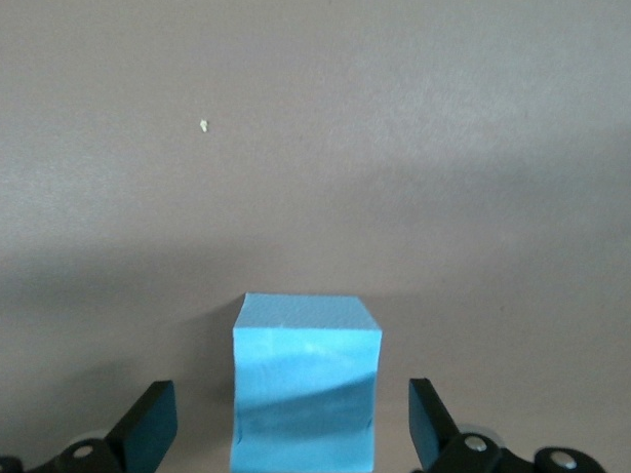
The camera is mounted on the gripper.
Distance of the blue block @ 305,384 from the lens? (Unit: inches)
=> 5.9 in
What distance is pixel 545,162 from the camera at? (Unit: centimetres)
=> 21.3 cm
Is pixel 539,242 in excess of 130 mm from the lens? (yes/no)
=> yes
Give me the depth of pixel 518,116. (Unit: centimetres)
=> 20.9 cm
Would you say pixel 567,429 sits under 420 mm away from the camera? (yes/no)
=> yes
